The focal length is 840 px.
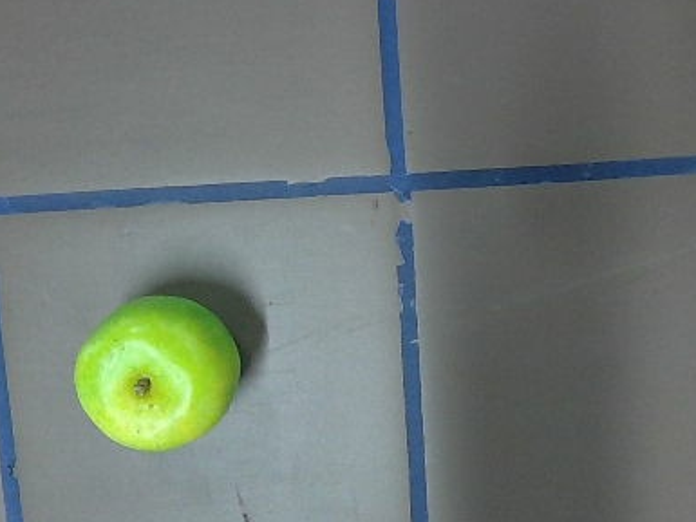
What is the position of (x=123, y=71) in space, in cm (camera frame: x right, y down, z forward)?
(-12.3, -10.5, 47.3)

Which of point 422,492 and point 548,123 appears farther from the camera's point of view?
point 422,492

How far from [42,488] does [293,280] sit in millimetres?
196

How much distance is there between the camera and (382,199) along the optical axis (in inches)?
18.53

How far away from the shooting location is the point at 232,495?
50.1cm

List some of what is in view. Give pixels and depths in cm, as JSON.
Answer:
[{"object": "lime green apple", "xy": [159, 371], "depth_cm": 42.8}]

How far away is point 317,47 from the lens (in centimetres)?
46.3

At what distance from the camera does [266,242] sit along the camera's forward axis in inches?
18.88

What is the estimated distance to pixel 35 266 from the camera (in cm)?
49.2

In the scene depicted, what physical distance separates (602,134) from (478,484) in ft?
0.703

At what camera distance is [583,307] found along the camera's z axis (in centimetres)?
46.9

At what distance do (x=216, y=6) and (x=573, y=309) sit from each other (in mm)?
260

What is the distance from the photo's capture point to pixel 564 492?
1.587 ft

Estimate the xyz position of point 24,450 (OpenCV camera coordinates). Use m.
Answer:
(-0.190, 0.112, 0.507)

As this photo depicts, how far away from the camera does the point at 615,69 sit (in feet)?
1.480

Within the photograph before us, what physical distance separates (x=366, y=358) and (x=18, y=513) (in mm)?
228
